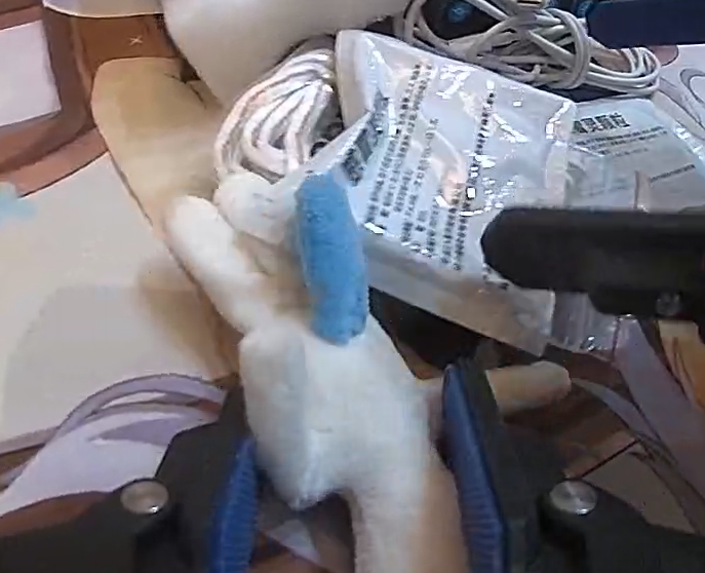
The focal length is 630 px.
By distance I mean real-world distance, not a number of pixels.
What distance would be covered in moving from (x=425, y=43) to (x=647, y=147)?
0.290 ft

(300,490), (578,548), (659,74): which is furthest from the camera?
(659,74)

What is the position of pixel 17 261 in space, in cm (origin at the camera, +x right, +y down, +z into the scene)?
(-8.6, -0.5, 14.6)

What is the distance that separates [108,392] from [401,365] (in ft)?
0.21

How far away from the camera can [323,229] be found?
0.12m

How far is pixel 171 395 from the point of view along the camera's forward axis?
0.13 m

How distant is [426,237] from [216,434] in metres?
0.06

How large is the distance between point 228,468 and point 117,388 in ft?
0.17

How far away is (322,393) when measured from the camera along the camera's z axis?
0.11m

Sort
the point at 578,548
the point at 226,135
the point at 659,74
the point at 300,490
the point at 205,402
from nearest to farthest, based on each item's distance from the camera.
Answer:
the point at 578,548 → the point at 300,490 → the point at 205,402 → the point at 226,135 → the point at 659,74

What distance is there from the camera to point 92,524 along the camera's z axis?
76mm

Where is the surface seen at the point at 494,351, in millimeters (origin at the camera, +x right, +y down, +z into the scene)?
(34, 16, 150)

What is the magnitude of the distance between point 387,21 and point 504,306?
10.0cm

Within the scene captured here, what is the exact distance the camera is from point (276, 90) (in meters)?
0.16

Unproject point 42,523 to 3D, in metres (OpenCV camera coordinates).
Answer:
(-0.062, 0.049, 0.111)

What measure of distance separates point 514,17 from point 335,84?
0.07m

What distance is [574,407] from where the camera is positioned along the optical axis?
0.14m

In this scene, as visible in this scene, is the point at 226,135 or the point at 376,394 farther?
the point at 226,135

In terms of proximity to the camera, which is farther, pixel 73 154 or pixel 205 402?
pixel 73 154

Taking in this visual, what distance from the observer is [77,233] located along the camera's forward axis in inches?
6.06

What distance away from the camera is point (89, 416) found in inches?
4.99

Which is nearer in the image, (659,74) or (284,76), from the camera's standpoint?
(284,76)

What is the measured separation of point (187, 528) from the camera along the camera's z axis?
3.16 inches
